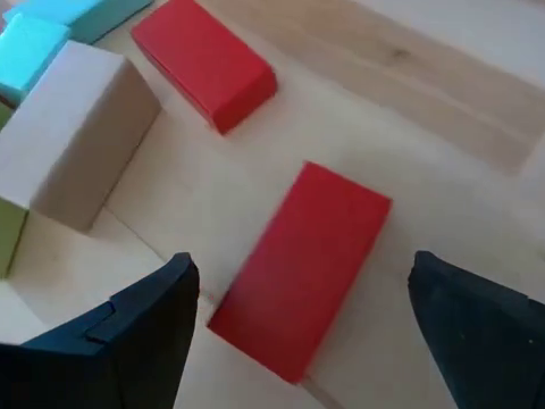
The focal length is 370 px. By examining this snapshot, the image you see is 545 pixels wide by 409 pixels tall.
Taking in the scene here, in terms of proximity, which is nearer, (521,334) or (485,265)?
(521,334)

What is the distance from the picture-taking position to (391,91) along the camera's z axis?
14.2 centimetres

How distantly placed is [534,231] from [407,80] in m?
0.070

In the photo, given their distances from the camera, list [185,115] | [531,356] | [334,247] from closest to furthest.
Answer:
[531,356]
[334,247]
[185,115]

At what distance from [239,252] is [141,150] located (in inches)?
2.37

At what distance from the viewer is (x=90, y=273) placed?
5.21 inches

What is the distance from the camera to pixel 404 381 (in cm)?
10.7

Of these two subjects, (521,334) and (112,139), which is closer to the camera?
(521,334)

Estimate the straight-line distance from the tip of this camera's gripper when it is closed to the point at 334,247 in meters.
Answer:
0.012

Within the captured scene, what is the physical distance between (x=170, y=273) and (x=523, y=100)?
136mm

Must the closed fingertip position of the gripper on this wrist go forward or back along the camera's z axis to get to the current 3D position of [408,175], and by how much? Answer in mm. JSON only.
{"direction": "forward", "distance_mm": 20}

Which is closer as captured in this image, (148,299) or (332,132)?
(148,299)

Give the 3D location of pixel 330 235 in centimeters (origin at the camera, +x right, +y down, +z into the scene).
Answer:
(1.7, 0.9, 11.0)

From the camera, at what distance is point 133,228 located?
5.37 inches

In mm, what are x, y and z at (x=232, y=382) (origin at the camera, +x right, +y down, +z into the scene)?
(-13, 55, 113)

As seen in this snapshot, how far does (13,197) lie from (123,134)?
4.3 cm

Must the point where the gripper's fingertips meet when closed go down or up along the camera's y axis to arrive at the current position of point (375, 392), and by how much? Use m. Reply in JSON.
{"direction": "down", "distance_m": 0.035}

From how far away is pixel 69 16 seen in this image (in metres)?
0.160

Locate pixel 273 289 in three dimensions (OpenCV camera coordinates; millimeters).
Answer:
(0, 24, 106)

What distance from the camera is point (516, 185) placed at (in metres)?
0.123

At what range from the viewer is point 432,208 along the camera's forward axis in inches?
4.88

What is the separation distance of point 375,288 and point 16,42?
15.7 centimetres

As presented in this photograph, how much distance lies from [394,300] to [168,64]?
119 mm

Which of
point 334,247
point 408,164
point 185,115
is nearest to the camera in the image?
point 334,247

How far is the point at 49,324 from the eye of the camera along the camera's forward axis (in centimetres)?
12.7

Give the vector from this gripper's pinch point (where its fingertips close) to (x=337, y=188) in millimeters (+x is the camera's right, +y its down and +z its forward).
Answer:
(11, -25, 5)

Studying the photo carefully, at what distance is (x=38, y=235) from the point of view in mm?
140
